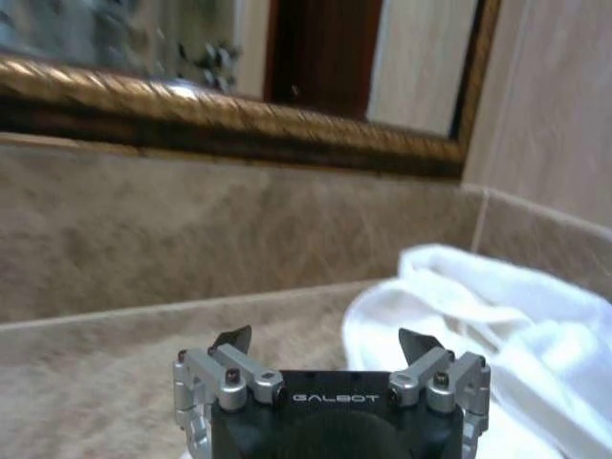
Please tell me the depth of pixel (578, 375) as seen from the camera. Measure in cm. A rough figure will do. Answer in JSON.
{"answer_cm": 23}
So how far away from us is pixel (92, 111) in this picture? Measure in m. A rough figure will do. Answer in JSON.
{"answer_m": 0.27}
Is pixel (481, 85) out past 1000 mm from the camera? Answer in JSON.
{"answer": false}
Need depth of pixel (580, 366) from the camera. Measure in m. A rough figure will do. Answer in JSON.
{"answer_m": 0.24}
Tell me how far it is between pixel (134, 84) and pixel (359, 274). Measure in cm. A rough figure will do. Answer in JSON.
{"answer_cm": 32}
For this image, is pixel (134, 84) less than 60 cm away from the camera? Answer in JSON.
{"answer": true}
